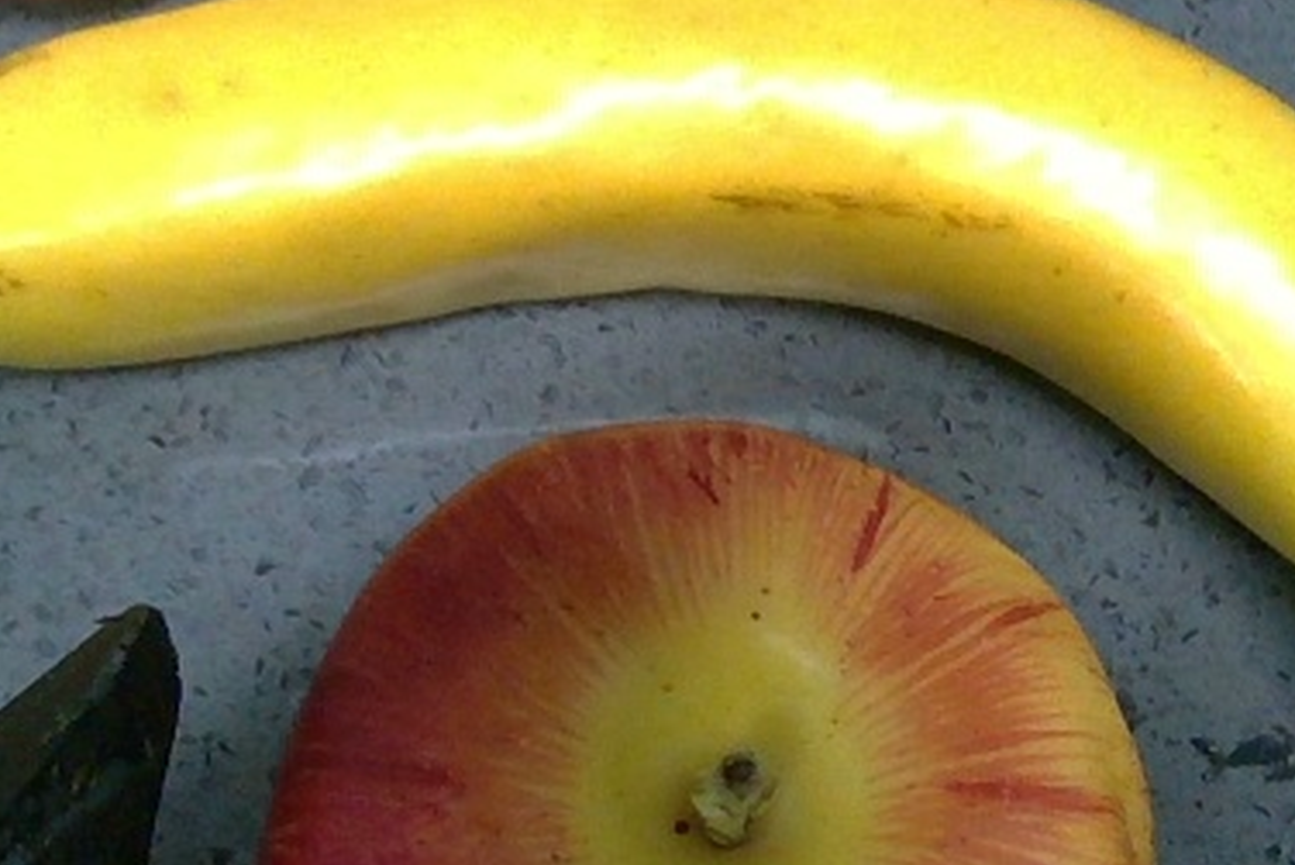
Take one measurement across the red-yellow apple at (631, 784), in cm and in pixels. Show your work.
Real size ≈ 5.8 cm
Edge pixels: (277, 784), (1141, 784)
Size in the image = 1141 - 277 = 864 px
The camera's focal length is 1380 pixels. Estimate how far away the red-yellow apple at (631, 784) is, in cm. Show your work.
Distance from the camera = focal length × real size / size in the image = 1380 × 5.8 / 864 = 9.3 cm
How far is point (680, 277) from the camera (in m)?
0.161
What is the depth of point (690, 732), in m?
0.094
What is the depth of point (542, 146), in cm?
14.6
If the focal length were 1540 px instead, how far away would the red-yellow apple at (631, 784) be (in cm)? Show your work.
Distance from the camera = focal length × real size / size in the image = 1540 × 5.8 / 864 = 10.3 cm
